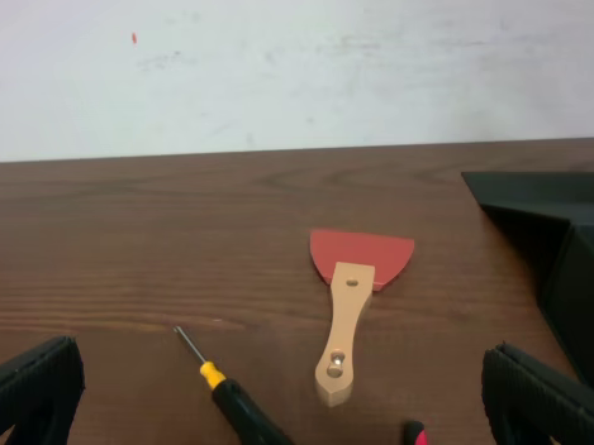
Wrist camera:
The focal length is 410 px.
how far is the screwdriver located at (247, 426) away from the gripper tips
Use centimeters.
17.0
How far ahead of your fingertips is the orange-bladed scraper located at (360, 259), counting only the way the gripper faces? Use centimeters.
24.0
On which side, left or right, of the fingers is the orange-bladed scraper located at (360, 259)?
right
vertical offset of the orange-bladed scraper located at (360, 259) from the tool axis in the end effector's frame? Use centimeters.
down: 12.0
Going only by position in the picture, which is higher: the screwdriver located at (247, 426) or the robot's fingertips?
the robot's fingertips
